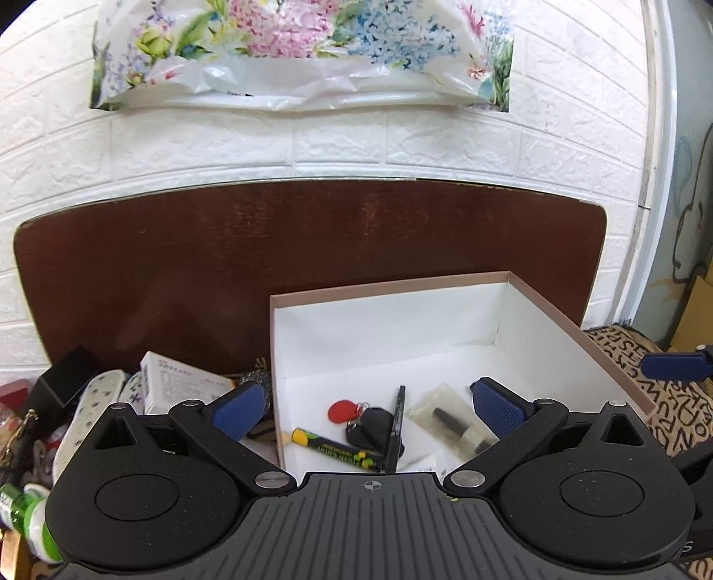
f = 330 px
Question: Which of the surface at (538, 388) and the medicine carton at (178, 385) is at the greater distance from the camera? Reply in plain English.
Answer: The farther one is the surface at (538, 388).

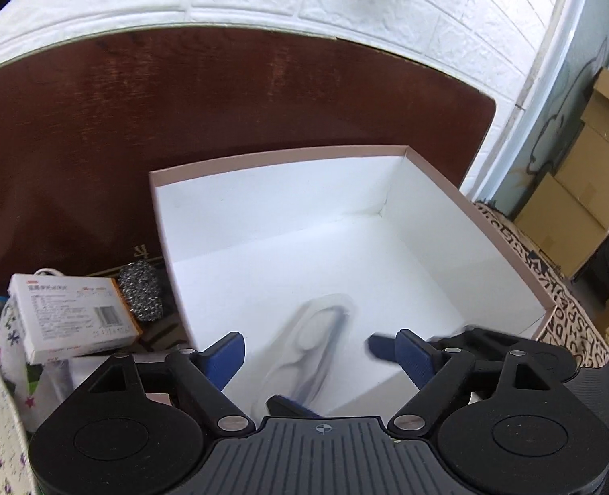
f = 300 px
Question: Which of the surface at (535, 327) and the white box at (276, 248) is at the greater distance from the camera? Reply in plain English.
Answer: The farther one is the white box at (276, 248).

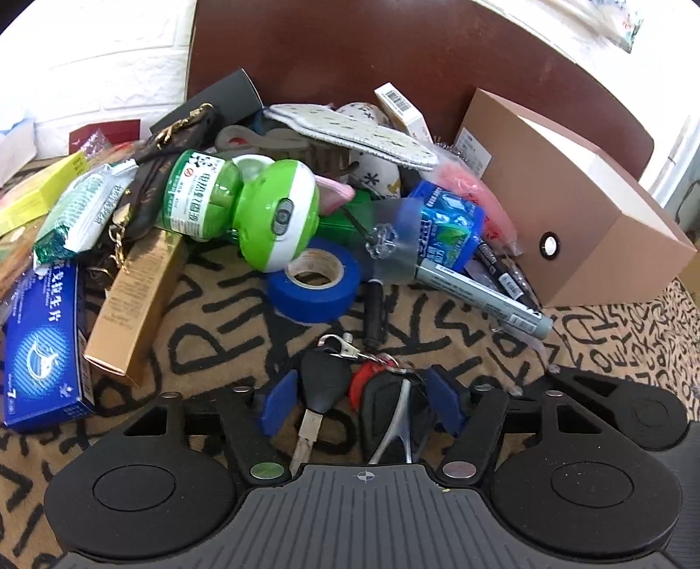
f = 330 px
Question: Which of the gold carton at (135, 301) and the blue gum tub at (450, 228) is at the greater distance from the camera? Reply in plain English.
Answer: The farther one is the blue gum tub.

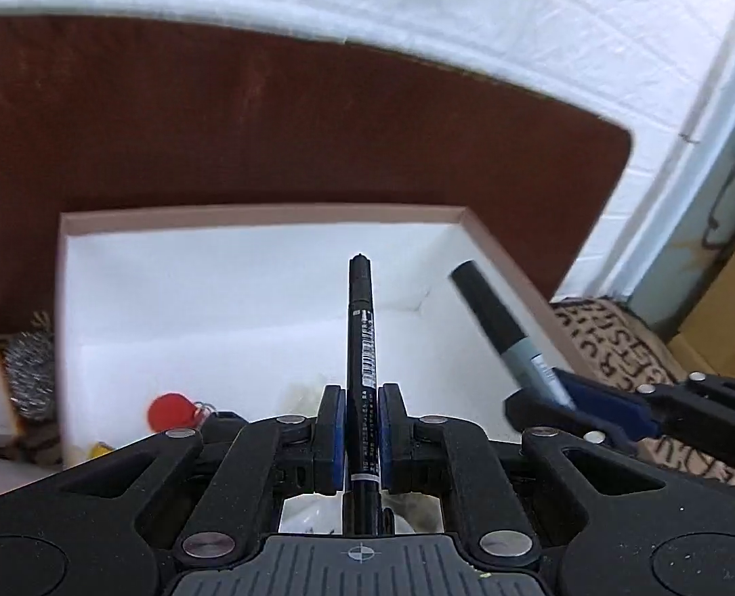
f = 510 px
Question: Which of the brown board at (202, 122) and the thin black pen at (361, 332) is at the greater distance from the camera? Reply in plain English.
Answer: The farther one is the brown board.

